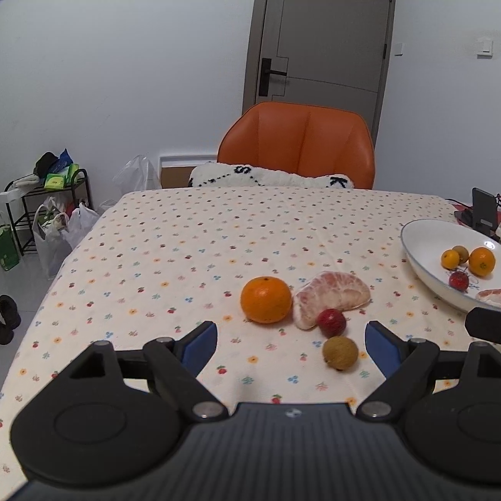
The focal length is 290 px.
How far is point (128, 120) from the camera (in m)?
1.345
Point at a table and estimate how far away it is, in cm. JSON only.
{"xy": [149, 247], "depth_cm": 32.2}
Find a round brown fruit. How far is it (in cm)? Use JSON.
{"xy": [340, 353], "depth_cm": 19.9}
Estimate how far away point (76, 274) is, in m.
0.255
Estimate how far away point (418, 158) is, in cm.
137.0
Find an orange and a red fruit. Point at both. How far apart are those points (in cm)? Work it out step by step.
Orange: at (265, 299), depth ≈ 22.9 cm
Red fruit: at (332, 323), depth ≈ 22.8 cm
Offset in the image plane ≈ 5.7 cm
Depth offset = 22.9 − 22.8 = 0.1 cm
Straight-line distance = √(offset in the image plane² + depth offset²) = √(5.7² + 0.1²) = 5.7 cm
